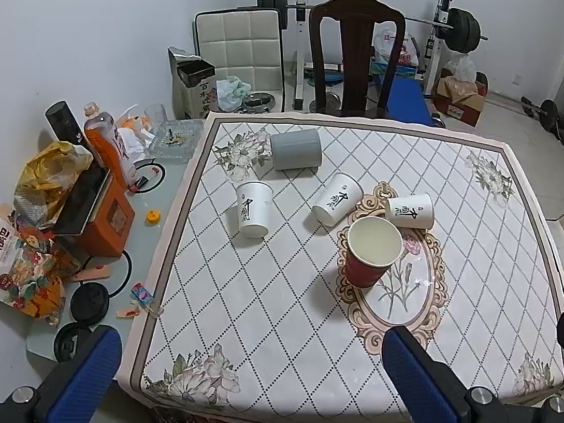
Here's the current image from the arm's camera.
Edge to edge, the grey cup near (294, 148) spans 10.4 centimeters.
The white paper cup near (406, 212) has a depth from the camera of 54.3 centimeters.
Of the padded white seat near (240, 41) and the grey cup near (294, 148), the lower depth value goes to the grey cup.
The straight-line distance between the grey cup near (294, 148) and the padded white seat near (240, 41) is 100.0 centimeters.
